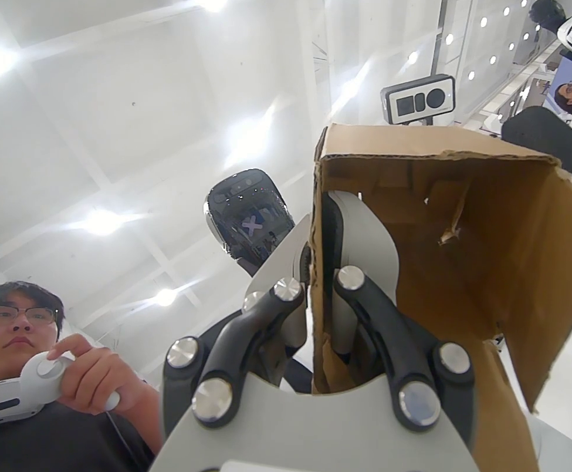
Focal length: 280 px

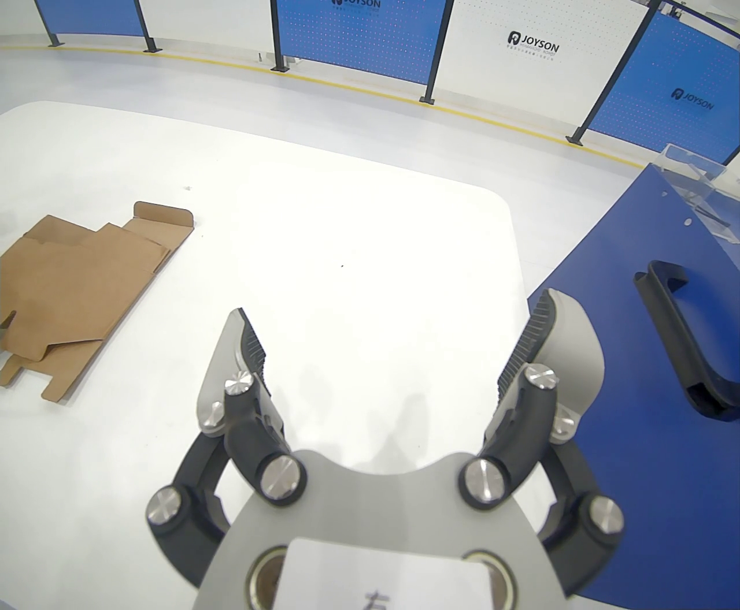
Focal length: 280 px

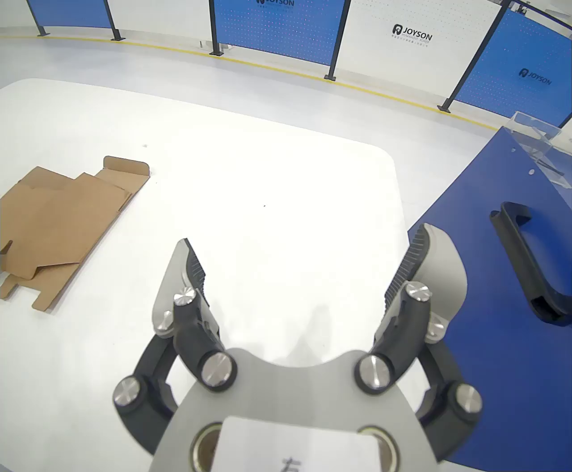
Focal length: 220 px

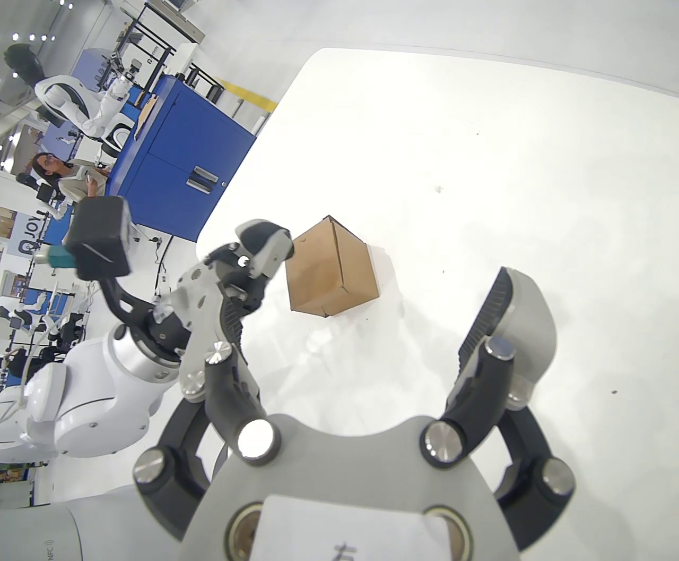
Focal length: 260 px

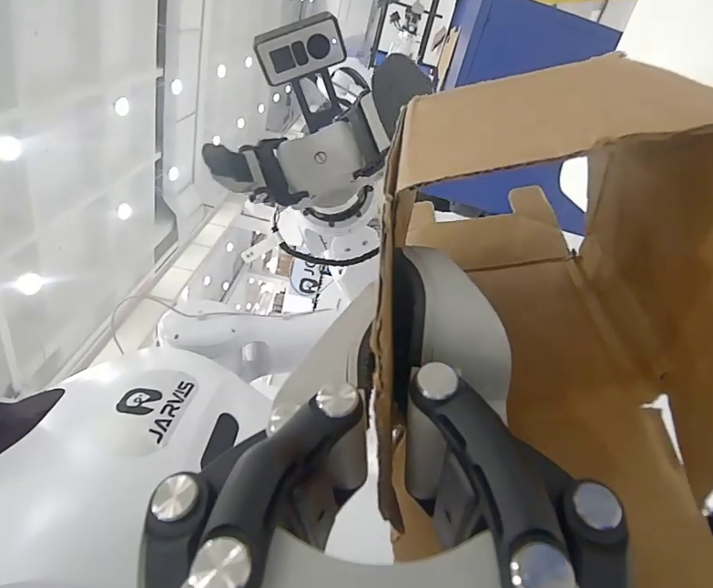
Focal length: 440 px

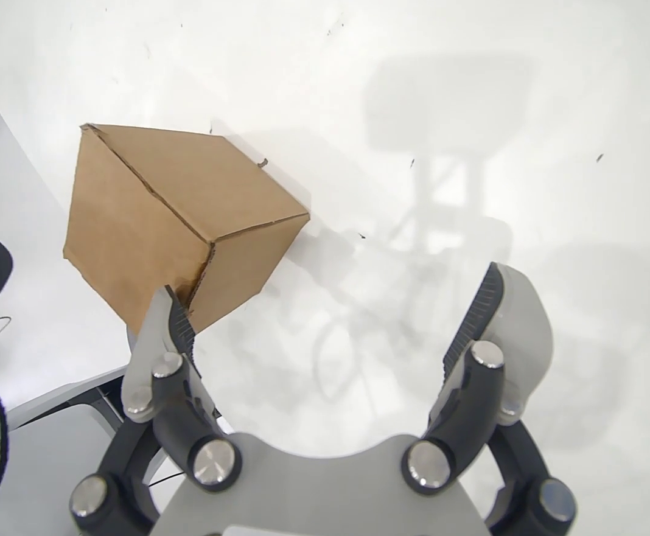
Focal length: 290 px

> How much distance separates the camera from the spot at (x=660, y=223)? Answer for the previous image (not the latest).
0.13 m
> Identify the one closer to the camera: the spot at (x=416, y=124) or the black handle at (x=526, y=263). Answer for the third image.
The black handle at (x=526, y=263)
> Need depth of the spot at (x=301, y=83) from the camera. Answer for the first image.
3.82 m
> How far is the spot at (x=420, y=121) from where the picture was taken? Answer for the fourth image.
0.36 m
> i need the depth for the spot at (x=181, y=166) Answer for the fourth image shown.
1.03 m
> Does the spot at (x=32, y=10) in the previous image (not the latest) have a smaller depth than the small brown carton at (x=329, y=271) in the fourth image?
Nope
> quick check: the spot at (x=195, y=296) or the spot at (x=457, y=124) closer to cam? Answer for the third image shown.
The spot at (x=195, y=296)
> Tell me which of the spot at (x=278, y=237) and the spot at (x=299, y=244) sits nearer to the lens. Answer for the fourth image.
The spot at (x=278, y=237)
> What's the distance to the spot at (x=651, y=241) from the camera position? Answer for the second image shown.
0.28 m
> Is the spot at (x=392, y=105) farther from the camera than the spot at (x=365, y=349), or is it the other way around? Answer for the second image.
The spot at (x=392, y=105)
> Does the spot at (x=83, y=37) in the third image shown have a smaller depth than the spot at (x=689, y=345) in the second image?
Nope
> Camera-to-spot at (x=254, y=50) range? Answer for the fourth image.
2.82 m
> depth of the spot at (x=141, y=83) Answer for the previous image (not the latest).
4.93 m
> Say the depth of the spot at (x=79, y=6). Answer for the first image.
2.60 m
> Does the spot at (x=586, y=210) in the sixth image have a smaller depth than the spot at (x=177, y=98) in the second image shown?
Yep
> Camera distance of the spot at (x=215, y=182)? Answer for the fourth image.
1.14 m
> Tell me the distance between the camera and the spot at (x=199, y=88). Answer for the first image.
3.41 m
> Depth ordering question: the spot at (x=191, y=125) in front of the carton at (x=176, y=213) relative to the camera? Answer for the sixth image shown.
Nope
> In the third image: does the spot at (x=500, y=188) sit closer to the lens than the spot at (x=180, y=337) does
Nope
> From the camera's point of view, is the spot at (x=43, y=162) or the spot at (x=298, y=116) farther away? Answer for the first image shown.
The spot at (x=298, y=116)
